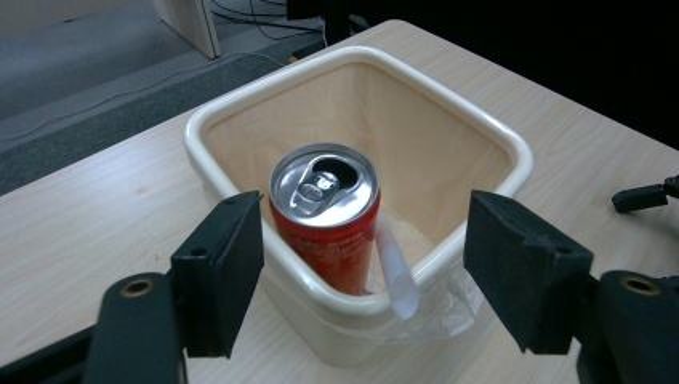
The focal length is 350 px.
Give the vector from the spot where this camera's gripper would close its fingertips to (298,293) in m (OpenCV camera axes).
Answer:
(-0.027, 0.037, 0.038)

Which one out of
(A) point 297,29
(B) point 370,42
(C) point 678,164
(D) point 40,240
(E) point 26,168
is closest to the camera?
(D) point 40,240

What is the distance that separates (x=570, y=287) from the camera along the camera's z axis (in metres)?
0.07

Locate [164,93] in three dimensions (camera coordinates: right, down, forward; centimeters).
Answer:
(-73.4, -41.4, 144.6)

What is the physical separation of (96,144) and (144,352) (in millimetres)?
1495

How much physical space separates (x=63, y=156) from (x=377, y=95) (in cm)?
138.5

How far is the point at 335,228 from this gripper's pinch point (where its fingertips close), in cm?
4.7

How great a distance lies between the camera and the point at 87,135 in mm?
1284

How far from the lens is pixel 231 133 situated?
0.23 m

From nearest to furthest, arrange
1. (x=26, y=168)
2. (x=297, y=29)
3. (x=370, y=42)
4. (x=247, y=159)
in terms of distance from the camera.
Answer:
1. (x=247, y=159)
2. (x=370, y=42)
3. (x=26, y=168)
4. (x=297, y=29)

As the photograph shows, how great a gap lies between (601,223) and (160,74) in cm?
167.2

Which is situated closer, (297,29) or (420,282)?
(420,282)

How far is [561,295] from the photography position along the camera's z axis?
68 mm

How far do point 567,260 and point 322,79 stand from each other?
0.718 ft

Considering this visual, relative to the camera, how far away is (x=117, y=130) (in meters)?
1.31

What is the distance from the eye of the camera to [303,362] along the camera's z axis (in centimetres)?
26.0

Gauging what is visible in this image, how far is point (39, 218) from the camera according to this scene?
12.99 inches

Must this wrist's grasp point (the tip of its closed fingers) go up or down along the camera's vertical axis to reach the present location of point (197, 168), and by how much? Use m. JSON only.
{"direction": "up", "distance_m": 0.020}

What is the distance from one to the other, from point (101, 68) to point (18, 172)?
2.002 ft

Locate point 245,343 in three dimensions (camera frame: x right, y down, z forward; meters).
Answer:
(-0.072, 0.117, 0.267)

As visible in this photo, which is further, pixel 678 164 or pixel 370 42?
pixel 370 42

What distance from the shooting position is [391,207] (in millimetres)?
341

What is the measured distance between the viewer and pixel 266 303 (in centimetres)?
28.7

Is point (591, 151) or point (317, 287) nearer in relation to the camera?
point (317, 287)

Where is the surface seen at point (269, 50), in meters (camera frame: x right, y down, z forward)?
(-0.338, -0.688, 1.678)

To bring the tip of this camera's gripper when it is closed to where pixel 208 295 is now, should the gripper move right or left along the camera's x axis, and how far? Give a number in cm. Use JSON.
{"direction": "left", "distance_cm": 3.5}

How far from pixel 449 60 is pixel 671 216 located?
0.34 meters
